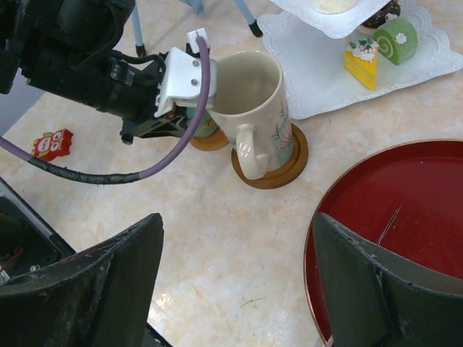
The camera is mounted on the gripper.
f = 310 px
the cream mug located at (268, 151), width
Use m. 0.079 metres.
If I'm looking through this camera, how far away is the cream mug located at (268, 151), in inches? 14.5 inches.
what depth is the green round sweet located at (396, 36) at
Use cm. 42.9 centimetres.
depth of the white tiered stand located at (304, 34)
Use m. 0.531 metres.
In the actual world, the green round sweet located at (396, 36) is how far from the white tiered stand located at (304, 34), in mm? 157 millimetres.
